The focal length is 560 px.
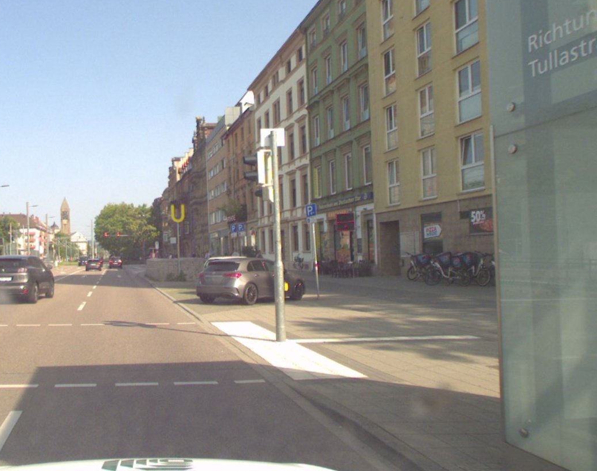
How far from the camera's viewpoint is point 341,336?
10.6 metres

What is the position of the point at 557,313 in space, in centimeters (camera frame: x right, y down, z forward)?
(132, 42, 355)

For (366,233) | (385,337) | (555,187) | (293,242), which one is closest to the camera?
(555,187)

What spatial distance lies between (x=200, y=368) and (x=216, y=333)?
3390 mm

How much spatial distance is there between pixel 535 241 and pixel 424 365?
454cm

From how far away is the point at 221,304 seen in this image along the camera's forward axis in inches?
668

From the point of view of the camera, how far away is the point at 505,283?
3.91 metres

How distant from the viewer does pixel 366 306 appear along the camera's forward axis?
16.8 meters

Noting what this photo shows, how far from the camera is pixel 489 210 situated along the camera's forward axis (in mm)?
4014

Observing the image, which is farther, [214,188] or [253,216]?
[214,188]

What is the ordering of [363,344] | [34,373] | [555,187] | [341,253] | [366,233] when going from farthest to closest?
[341,253] → [366,233] → [363,344] → [34,373] → [555,187]

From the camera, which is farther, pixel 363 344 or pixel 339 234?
pixel 339 234

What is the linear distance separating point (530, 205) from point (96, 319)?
10909 mm

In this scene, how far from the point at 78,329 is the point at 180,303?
6.17 m

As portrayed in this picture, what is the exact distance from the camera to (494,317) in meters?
3.94

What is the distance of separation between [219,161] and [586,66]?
67.8 metres

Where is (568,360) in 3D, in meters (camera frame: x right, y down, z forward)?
(1.35, 0.67, 3.49)

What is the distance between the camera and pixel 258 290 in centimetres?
1721

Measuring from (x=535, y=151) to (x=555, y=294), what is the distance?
0.81m

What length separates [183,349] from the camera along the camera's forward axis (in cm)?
862

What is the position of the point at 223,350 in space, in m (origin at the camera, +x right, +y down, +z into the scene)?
(-1.22, 1.78, 8.63)

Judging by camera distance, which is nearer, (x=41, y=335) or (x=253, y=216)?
(x=41, y=335)

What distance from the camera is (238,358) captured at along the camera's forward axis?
7.97 m
